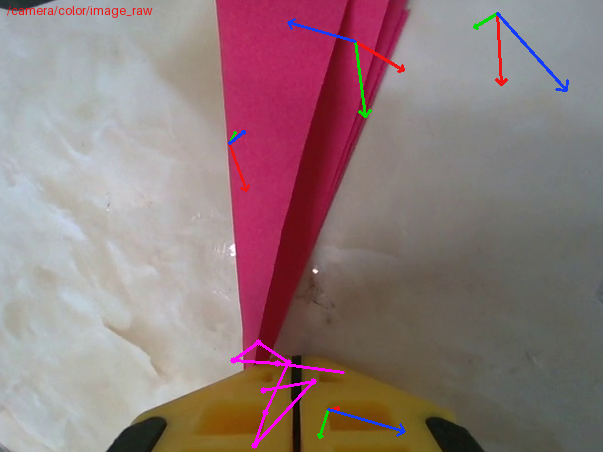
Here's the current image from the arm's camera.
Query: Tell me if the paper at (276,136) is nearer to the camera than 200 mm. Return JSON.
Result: {"value": true}
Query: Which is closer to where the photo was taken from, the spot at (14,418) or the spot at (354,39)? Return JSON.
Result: {"value": "spot at (354,39)"}
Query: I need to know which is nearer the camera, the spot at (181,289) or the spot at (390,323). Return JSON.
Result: {"value": "spot at (390,323)"}
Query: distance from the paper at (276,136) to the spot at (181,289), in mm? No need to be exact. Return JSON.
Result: {"value_mm": 50}
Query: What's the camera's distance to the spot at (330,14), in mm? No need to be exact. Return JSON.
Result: {"value_mm": 74}
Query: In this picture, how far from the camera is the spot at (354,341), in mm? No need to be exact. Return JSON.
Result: {"value_mm": 87}
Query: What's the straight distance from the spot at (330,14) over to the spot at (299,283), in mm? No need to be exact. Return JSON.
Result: {"value_mm": 56}
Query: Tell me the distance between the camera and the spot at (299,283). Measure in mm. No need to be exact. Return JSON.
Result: {"value_mm": 90}
